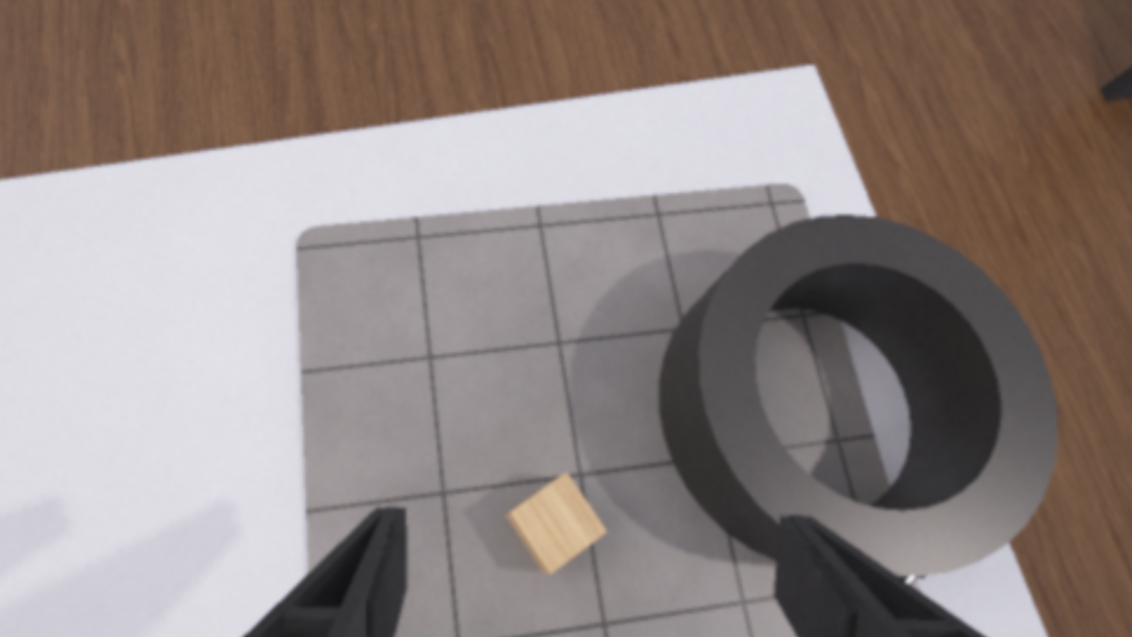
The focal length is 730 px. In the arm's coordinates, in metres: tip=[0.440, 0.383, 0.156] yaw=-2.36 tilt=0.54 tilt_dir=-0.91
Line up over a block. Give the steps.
Block: pixel (555, 522)
Going straight down, the gripper lands at: (510, 550)
Gap right in the picture ≈ 0.013 m
Gap up in the picture ≈ 0.009 m
Picture right, in the arm's axes = (cos(yaw), sin(yaw)) = (cos(-2.36), sin(-2.36)) = (-0.710, -0.704)
Picture up, in the arm's axes = (-sin(yaw), cos(yaw)) = (0.704, -0.710)
Move = gap right × picture right + gap up × picture up = 0.013 × (-0.710, -0.704) + 0.009 × (0.704, -0.710) = (-0.003, -0.016) m
Target = tip + move = (0.440, 0.383) + (-0.003, -0.016) = (0.437, 0.367) m
Distance to move = √((-0.003)² + (-0.016)²) = 0.016 m
Already lined up (within 0.02 m)? 0.016 < 0.02, so yes
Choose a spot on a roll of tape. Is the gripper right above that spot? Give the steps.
Roll of tape: pixel (938, 367)
Going straight down, the gripper lands at: (510, 550)
Gap right in the picture ≈ 0.144 m
Gap up in the picture ≈ 0.061 m
Picture right, in the arm's axes = (cos(yaw), sin(yaw)) = (cos(-2.36), sin(-2.36)) = (-0.710, -0.704)
Picture up, in the arm's axes = (-sin(yaw), cos(yaw)) = (0.704, -0.710)
Move = gap right × picture right + gap up × picture up = 0.144 × (-0.710, -0.704) + 0.061 × (0.704, -0.710) = (-0.059, -0.145) m
Target = tip + move = (0.440, 0.383) + (-0.059, -0.145) = (0.381, 0.238) m
Distance to move = √((-0.059)² + (-0.145)²) = 0.157 m
Lined up (within 0.02 m)? 0.157 ≥ 0.02, so no
